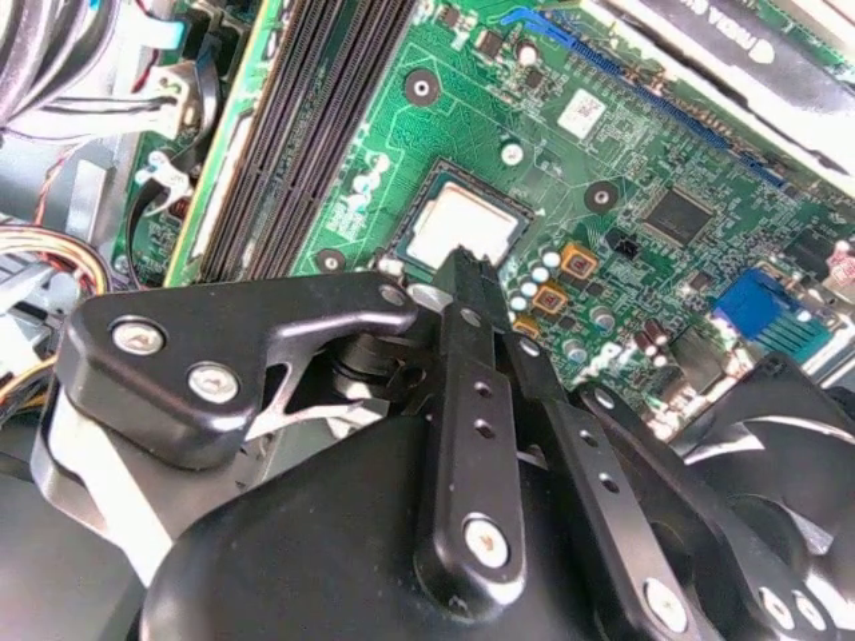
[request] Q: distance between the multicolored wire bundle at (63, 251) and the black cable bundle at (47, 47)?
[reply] ~8.4 cm
